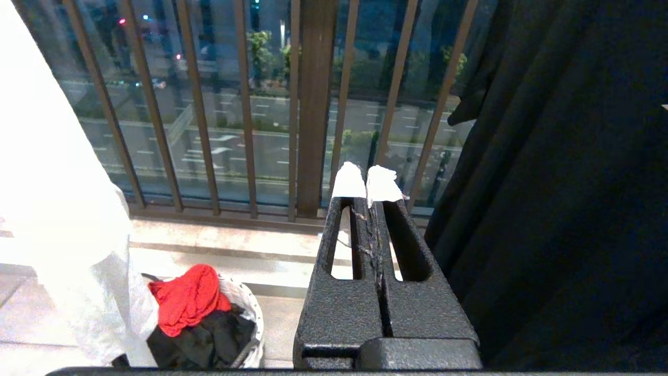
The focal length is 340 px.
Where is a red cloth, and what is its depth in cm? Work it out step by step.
Location: (189, 296)
Opposite edges: (177, 278), (198, 323)
Size in pixels = √((198 − 177)² + (323 − 278)²) = 50 px
Real size ≈ 12.7 cm
Distance = focal length × real size / size in pixels = 340 × 12.7 / 50 = 86.4 cm
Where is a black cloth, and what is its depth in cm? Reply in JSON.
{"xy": [205, 349], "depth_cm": 75.6}
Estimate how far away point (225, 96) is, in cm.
89.6
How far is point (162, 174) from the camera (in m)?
1.095
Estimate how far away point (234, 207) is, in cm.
113.0
